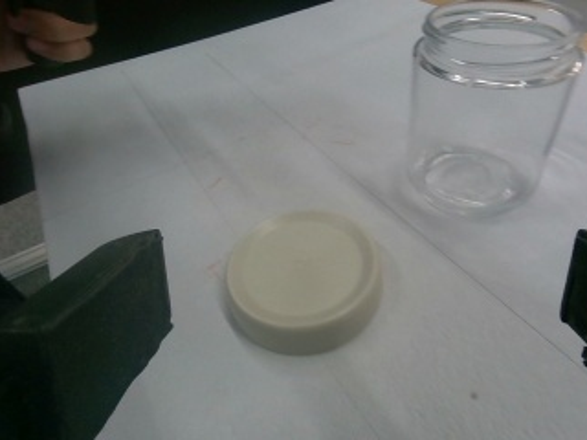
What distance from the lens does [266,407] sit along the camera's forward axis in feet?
0.591

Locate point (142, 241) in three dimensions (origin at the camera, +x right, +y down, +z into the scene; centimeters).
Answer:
(-3.0, 0.4, 8.2)

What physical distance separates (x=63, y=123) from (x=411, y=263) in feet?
1.179

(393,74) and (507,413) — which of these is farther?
(393,74)

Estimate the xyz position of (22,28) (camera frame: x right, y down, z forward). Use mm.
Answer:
(-171, -122, 267)

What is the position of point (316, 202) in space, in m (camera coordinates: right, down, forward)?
(0.016, -0.012, 0.273)

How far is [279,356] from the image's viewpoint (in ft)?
0.645

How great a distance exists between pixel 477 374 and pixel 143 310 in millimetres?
156

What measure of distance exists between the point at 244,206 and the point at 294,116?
0.391 ft

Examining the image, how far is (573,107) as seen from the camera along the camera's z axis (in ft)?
1.023

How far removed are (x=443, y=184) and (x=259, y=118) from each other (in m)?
0.185

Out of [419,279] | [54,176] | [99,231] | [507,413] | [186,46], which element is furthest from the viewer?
[186,46]

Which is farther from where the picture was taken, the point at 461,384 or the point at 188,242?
the point at 188,242

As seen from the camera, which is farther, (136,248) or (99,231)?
(99,231)

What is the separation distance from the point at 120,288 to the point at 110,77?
18.22 inches

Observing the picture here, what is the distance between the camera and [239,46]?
49.0 centimetres

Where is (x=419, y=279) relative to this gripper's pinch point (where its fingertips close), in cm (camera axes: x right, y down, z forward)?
(5.1, 2.4, 10.3)

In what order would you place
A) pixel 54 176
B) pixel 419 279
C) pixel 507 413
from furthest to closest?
pixel 54 176, pixel 419 279, pixel 507 413

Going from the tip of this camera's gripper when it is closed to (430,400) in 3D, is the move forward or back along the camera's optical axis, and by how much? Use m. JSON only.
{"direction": "forward", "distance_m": 0.058}

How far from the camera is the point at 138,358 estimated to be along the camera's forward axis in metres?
0.075

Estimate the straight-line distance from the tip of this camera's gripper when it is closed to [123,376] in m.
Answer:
0.065

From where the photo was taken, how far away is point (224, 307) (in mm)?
224

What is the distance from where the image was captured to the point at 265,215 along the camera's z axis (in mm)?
272

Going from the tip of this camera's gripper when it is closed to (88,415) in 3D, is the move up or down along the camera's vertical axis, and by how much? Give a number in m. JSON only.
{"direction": "down", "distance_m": 0.021}

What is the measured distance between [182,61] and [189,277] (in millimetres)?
327

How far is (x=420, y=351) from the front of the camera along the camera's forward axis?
18.5 cm

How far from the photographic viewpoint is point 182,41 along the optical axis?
52.2cm
